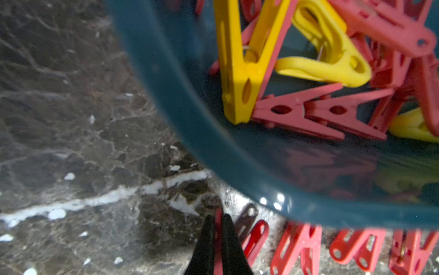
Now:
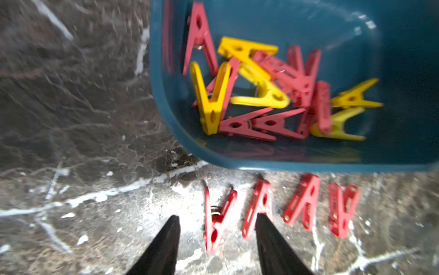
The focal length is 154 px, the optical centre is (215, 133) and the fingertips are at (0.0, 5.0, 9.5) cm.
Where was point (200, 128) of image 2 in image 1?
[221, 112]
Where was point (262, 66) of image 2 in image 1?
[337, 6]
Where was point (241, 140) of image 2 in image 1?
[287, 135]
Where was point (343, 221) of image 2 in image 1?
[416, 262]
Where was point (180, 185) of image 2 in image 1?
[182, 199]
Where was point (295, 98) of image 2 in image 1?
[375, 72]
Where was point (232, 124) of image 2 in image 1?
[276, 108]
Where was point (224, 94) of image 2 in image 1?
[271, 49]
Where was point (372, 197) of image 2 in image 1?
out of view
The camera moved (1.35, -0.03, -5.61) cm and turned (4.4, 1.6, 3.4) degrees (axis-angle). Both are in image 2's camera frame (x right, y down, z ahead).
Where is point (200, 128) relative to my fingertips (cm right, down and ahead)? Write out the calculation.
In image 1: (221, 112)
Lens distortion: small
Corrected for the turn = (221, 112) rotated by (-4.4, -1.6, -3.4) degrees = (216, 124)
Shift in x = 216 - 200 = 16 px
Pixels from centre = 216 - 215 = 1 px
Depth = (focal length * move right - pixels from centre * move ahead) / shift = (154 * 1.35 - 1 * (-5.61)) / 16 = (207.9 - (-5.61)) / 16 = 213.51 / 16 = 13.3 cm
Right of the camera = (x - centre x) * depth / focal length = (200 - 215) * 13.3 / 154 = -1.3 cm
Down from the camera = (y - centre y) * depth / focal length = (128 - 133) * 13.3 / 154 = -0.4 cm
Offset = (right, down, depth) - fingertips = (-1.3, -0.4, 13.3) - (0.0, 5.0, 9.5) = (-1.3, -5.4, 3.8) cm
Would the fingertips close on that exact spot? no
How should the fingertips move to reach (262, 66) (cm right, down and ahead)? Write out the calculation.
In image 1: (337, 6)
Lens distortion: small
Corrected for the turn = (337, 6) rotated by (-4.4, -1.6, -3.4) degrees = (317, 21)
Shift in x = 317 - 262 = 55 px
Pixels from centre = 317 - 215 = 102 px
Depth = (focal length * move right - pixels from centre * move ahead) / shift = (154 * 1.35 - 102 * (-5.61)) / 55 = (207.9 - (-572.22)) / 55 = 780.12 / 55 = 14.2 cm
Right of the camera ≈ 4.3 cm
Down from the camera ≈ -5.8 cm
Offset = (right, down, depth) - fingertips = (4.3, -5.8, 14.2) - (0.0, 5.0, 9.5) = (4.3, -10.8, 4.7) cm
Would the fingertips close on that exact spot? no
